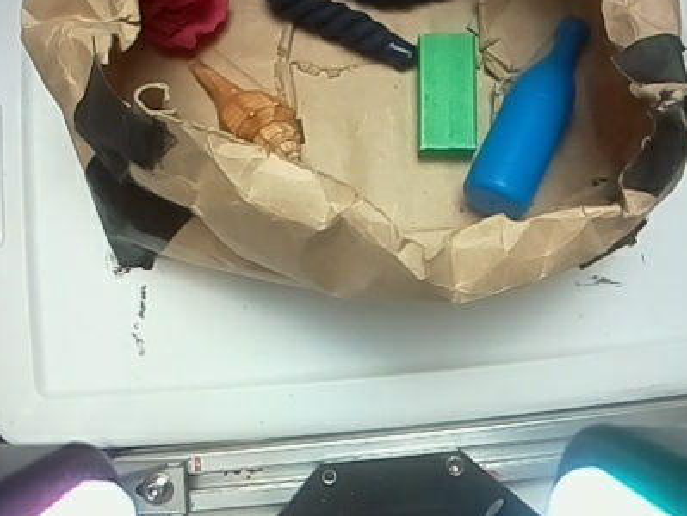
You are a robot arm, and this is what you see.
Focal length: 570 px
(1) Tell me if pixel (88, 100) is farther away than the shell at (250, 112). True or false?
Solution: false
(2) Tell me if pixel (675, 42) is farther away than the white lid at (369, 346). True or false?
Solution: false
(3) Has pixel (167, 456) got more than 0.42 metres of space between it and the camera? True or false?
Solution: false
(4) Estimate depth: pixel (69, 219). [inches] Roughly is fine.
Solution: Close to 11 inches.
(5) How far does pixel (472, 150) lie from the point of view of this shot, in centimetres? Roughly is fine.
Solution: Maybe 29 centimetres.
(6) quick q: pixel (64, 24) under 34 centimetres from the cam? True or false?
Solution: true
